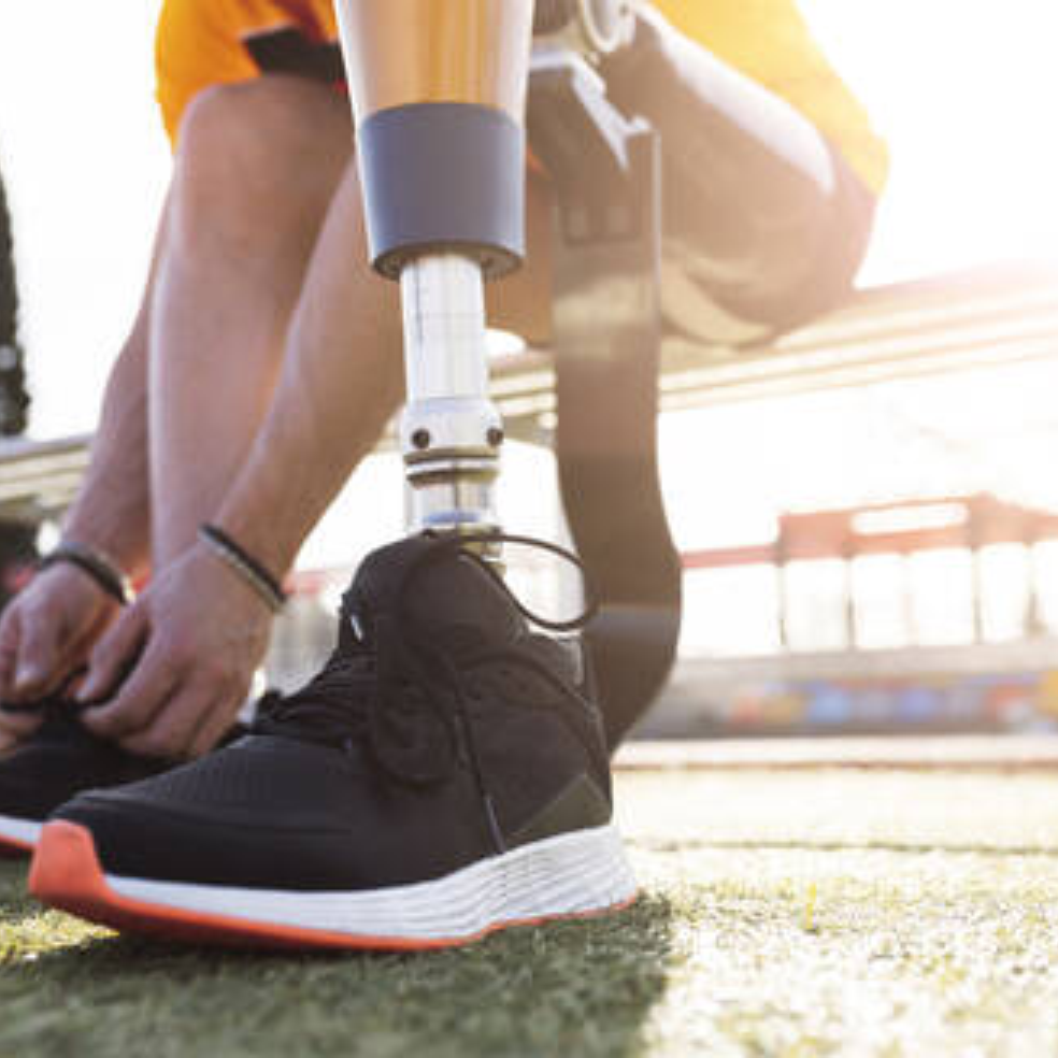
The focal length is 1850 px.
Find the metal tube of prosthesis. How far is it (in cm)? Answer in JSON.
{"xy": [446, 395], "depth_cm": 91.8}
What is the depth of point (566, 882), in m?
0.930
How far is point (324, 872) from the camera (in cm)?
81.2
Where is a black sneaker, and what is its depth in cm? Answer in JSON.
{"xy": [372, 788], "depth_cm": 84.9}
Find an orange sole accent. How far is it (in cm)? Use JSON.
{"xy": [179, 924], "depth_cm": 80.5}
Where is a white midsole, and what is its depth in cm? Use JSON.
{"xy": [433, 901], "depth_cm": 83.5}
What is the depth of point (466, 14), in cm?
89.6
